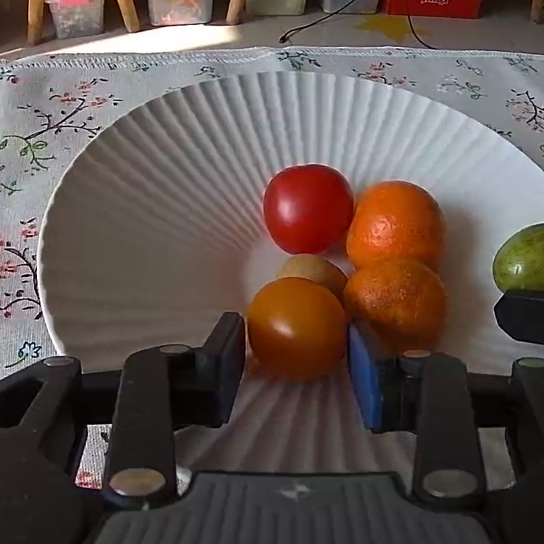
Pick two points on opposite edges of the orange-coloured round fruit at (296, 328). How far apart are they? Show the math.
True span ≈ 3.2 cm
Edge pixels: (296, 278), (296, 382)
Span in pixels = 382 - 278 = 104 px
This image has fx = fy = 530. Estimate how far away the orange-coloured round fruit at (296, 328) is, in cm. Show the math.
Depth = focal length * true span / span in pixels = 530 * 3.2 / 104 = 16.3 cm
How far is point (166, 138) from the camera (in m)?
0.224
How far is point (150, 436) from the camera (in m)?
0.071
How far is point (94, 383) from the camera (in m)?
0.093
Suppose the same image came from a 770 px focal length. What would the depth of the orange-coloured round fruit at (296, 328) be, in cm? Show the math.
Depth = focal length * true span / span in pixels = 770 * 3.2 / 104 = 23.7 cm
